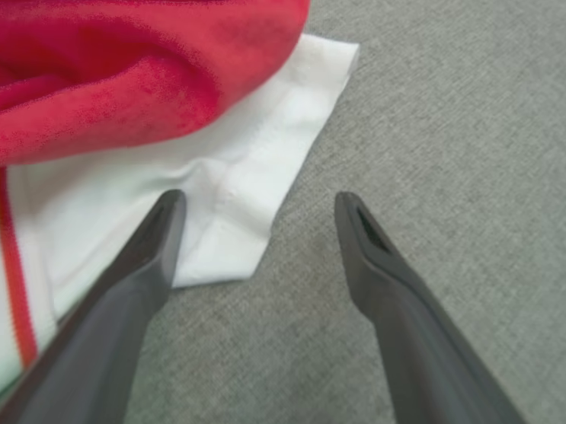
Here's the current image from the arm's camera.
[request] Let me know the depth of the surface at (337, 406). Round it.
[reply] Somewhere near 4 inches.
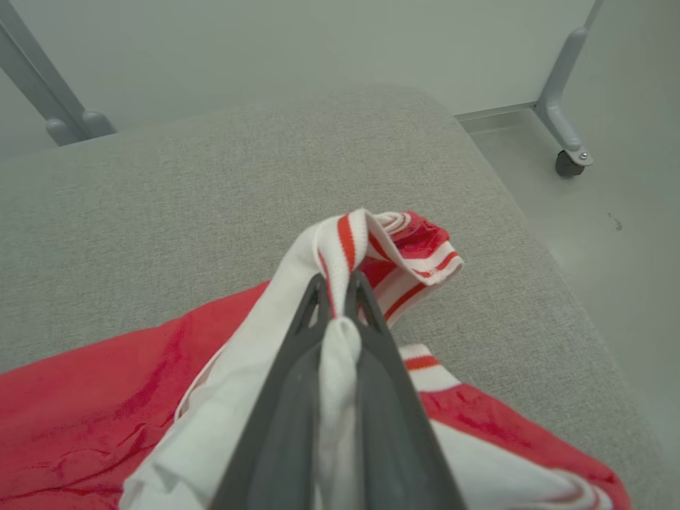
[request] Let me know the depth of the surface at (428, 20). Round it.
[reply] Somewhere near 24 inches.
